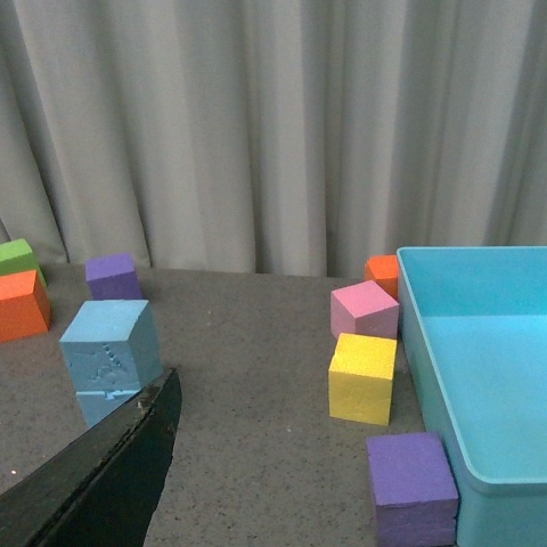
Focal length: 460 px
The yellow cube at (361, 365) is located 330 mm from the end effector's fingertips.
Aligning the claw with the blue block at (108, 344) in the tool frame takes 185 mm left and 166 mm down.
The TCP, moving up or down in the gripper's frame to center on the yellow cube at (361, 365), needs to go 212 mm down.
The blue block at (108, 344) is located 333 mm from the end effector's fingertips.
